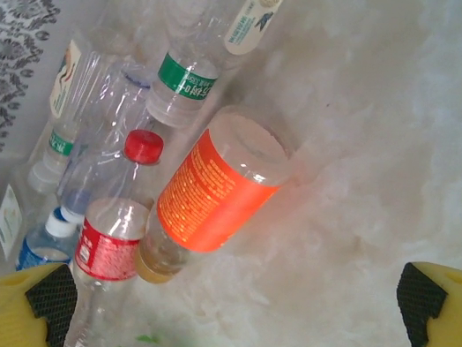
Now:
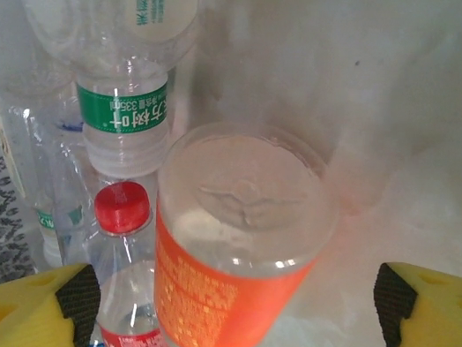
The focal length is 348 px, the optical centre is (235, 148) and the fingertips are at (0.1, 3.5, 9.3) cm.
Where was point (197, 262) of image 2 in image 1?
[223, 162]
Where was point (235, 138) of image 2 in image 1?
[252, 120]
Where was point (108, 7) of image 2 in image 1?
[219, 26]
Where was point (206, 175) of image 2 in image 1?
[237, 128]
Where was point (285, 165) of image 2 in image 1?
[273, 142]
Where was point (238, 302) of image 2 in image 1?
[230, 194]
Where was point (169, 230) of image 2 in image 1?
[213, 143]
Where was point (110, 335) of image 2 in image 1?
[94, 233]
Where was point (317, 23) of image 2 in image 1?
[315, 79]
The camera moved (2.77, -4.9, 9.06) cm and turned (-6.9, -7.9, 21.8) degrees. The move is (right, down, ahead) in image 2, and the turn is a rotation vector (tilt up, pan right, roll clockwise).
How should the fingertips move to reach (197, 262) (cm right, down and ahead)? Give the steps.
Same point in image 1: (223, 162)
Lens distortion: small
Without the rotation = (223, 162) rotated by (6.9, 7.9, -21.8) degrees = (268, 115)
Disparity in y = 115 - 262 = -147 px
Pixels from centre = 115 - 148 = -33 px
Depth = (focal length * move down - pixels from centre * move ahead) / disparity = (348 * (-4.9) - (-33) * 9.06) / (-147) = (-1705.2 - (-298.98)) / (-147) = -1406.22 / (-147) = 9.6 cm
Right of the camera = (x - centre x) * depth / focal length = (197 - 235) * 9.6 / 348 = -1.0 cm
Down from the camera = (y - centre y) * depth / focal length = (262 - 148) * 9.6 / 348 = 3.1 cm
From the fingertips = (right, down, depth) - fingertips = (-1.0, 3.1, 9.6) - (0.1, 3.5, 9.3) = (-1.1, -0.4, 0.3) cm
If I closed now, would that point be between the fingertips? yes
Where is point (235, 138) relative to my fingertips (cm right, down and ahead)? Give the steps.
Same point in image 1: (252, 120)
Lens distortion: small
Without the rotation = (252, 120) rotated by (6.9, 7.9, -21.8) degrees = (280, 64)
Disparity in y = 64 - 138 = -74 px
Pixels from centre = 64 - 148 = -84 px
Depth = (focal length * move down - pixels from centre * move ahead) / disparity = (348 * (-4.9) - (-84) * 9.06) / (-74) = (-1705.2 - (-761.04)) / (-74) = -944.16 / (-74) = 12.8 cm
Right of the camera = (x - centre x) * depth / focal length = (235 - 235) * 12.8 / 348 = 0.0 cm
Down from the camera = (y - centre y) * depth / focal length = (138 - 148) * 12.8 / 348 = -0.4 cm
From the fingertips = (right, down, depth) - fingertips = (0.0, -0.4, 12.8) - (0.1, 3.5, 9.3) = (-0.1, -3.9, 3.5) cm
If I closed now, would that point be between the fingertips? no
